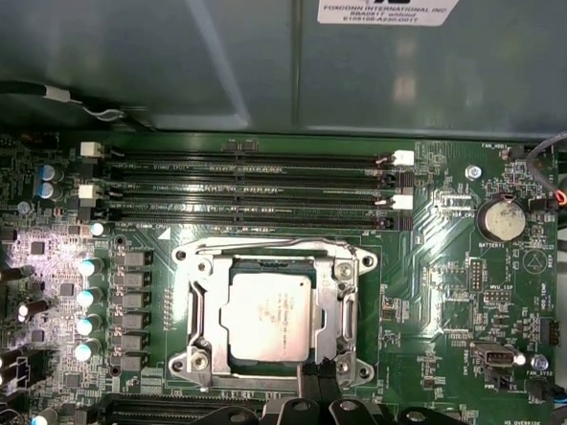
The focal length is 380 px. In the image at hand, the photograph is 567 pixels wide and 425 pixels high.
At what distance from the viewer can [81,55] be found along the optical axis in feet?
0.41

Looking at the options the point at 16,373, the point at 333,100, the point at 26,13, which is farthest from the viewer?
the point at 16,373

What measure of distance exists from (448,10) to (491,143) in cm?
12.7

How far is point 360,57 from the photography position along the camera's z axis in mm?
111

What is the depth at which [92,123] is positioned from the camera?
19.0 centimetres

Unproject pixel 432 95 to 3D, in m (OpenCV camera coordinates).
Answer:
(0.054, -0.043, 0.138)

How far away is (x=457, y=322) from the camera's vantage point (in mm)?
188

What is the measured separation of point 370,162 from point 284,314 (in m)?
0.09

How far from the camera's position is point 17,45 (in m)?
0.12

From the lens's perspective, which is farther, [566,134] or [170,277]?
[170,277]

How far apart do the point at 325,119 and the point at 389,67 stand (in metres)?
0.06

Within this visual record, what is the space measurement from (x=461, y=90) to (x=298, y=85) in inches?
2.27

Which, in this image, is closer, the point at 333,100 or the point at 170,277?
the point at 333,100

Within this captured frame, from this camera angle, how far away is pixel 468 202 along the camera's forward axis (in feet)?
0.62

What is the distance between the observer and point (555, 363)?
0.20m

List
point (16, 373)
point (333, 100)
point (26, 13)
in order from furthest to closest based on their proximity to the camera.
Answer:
point (16, 373) → point (333, 100) → point (26, 13)

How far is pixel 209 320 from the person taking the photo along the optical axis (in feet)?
0.61

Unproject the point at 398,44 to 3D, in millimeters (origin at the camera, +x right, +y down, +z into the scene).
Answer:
(31, -45, 102)

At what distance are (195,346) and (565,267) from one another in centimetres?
20.1

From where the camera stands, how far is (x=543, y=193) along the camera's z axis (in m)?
0.19

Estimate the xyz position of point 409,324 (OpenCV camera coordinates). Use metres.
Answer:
(0.063, 0.057, 0.188)

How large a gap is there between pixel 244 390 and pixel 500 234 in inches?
5.83
